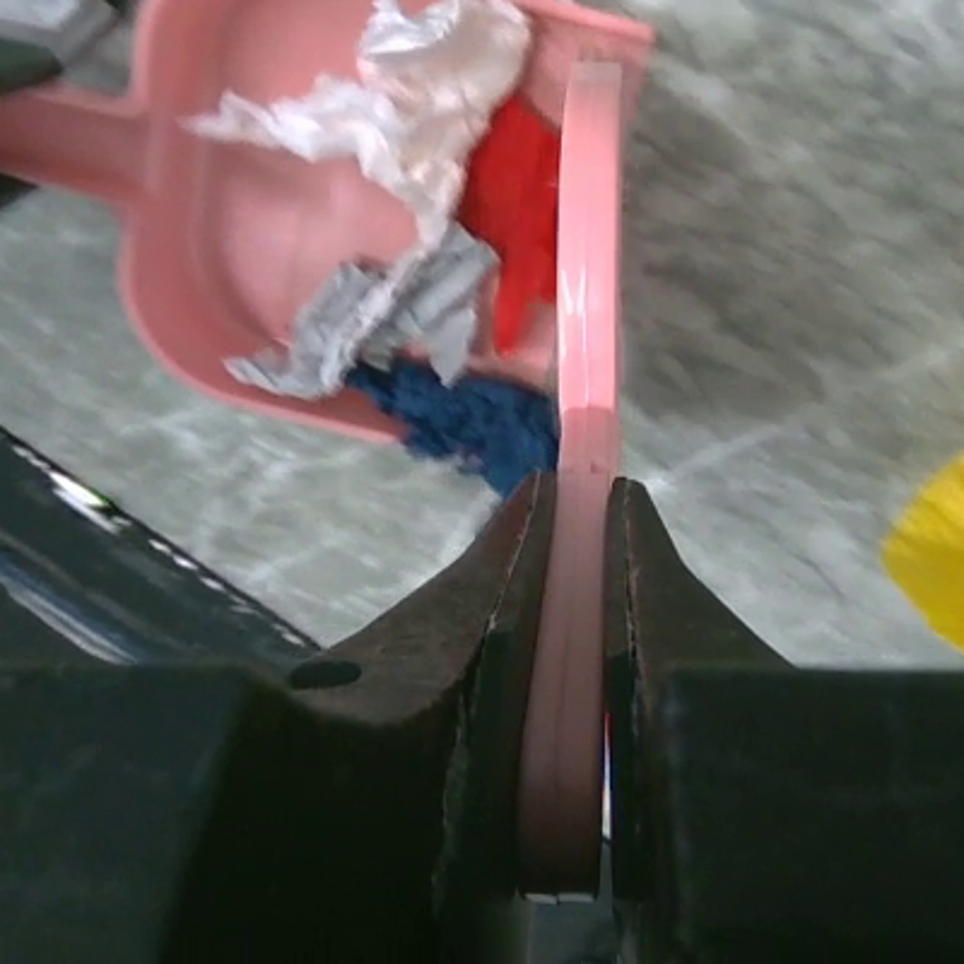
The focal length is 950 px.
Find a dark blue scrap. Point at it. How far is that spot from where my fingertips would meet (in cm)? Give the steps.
Where the fingertips would meet: at (584, 498), depth ~ 14.9 cm
Dark blue scrap: at (490, 427), depth ~ 29.6 cm
Forward = object depth - fingertip depth = 29.6 - 14.9 = 14.7 cm
Right of the fingertips ~ -3.4 cm
Down from the fingertips ~ -0.4 cm
Distance = sqrt(forward**2 + right**2 + down**2) = sqrt(14.7**2 + (-3.4)**2 + (-0.4)**2) = 15.1 cm
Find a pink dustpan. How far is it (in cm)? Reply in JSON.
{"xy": [239, 230], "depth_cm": 29.4}
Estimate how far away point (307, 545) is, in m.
0.356
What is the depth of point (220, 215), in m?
0.291
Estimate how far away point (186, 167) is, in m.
0.274
